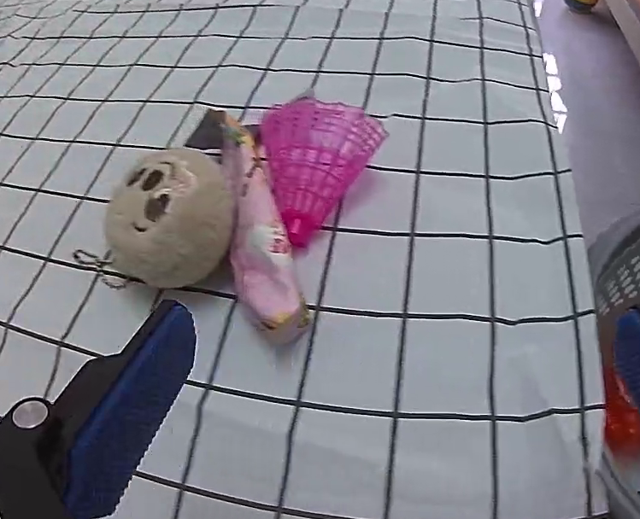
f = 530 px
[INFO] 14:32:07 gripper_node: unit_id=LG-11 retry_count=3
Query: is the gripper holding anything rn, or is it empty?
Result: empty, not holding anything
Query: Compute the depth of the spot at (x=172, y=192) in camera coordinates. I need it in m. Answer in JSON.
Result: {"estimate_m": 0.223}
Query: Could you check which is nearer to the camera, the spot at (x=249, y=288) or the spot at (x=563, y=504)? Answer in JSON.
Result: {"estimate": "spot at (x=563, y=504)"}
Query: Find the difference in distance from the camera, the spot at (x=601, y=60) versus the spot at (x=267, y=376). I need it in m. Answer in JSON.
Result: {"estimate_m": 1.409}
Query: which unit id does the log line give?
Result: The log line gives the unit id as LG-11.
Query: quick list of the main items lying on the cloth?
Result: beige plush ball, pink printed packet, pink shuttlecock, dark item behind them
Query: I'm trying to figure out if the pink snack wrapper near (x=265, y=245) or the checked tablecloth near (x=235, y=14) is closer to the camera. Which? Answer in JSON.
Result: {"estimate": "pink snack wrapper"}
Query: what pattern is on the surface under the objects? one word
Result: grid
